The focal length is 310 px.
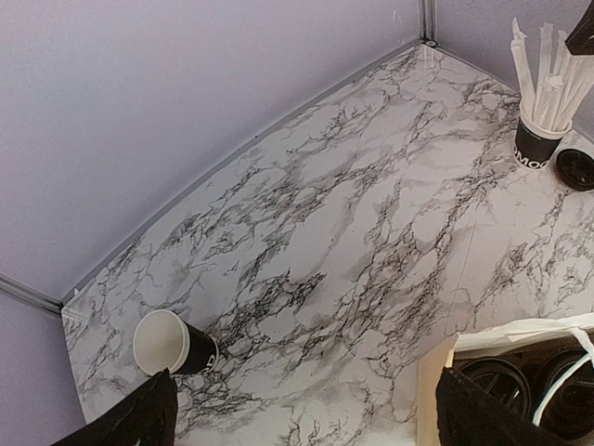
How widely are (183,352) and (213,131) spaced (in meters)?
0.427

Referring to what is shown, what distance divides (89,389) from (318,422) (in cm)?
45.6

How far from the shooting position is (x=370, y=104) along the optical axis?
59.5 cm

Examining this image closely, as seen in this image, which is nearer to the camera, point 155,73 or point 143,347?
point 143,347

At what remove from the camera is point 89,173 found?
0.483 m

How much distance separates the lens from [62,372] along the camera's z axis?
1.660ft

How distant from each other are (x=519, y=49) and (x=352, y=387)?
1.637 ft

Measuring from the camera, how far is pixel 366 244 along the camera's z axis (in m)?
0.456

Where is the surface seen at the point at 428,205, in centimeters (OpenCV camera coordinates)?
(19.3, -3.6, 45.6)

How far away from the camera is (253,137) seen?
0.641m

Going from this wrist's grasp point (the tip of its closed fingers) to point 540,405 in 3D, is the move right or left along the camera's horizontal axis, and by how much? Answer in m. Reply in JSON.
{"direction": "right", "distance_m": 0.202}

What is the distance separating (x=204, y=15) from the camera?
16.51 inches

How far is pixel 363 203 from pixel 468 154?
0.679ft

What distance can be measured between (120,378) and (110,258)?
0.871 feet

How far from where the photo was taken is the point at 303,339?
0.414 meters

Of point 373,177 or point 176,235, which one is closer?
point 373,177

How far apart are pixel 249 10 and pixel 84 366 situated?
747mm

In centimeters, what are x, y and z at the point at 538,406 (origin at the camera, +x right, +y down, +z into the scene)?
(20.2, 15.1, 18.6)

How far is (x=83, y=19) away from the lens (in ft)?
1.029

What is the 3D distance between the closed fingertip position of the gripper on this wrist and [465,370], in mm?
205

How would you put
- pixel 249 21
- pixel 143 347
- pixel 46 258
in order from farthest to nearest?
pixel 46 258, pixel 249 21, pixel 143 347

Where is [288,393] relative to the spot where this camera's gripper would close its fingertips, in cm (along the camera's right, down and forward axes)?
(-2.1, 16.7, 29.0)

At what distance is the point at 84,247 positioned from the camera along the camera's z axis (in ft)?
1.878

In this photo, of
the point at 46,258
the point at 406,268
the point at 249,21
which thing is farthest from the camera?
the point at 46,258

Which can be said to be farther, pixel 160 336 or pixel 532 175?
pixel 532 175

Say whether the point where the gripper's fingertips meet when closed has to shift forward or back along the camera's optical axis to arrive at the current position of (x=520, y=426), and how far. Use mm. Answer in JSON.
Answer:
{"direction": "back", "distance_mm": 41}

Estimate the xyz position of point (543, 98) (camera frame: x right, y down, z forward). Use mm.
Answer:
(347, -189, 333)
